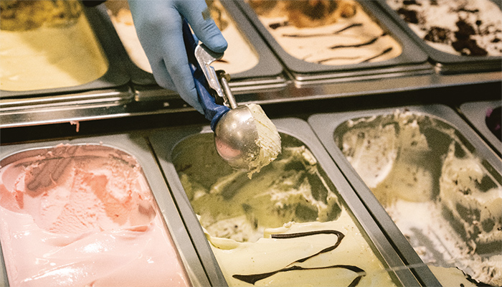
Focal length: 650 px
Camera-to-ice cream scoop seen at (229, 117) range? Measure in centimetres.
54.5 cm.
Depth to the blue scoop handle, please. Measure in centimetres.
59.6 cm.
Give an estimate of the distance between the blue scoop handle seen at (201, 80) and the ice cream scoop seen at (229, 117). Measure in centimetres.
6.8 cm.
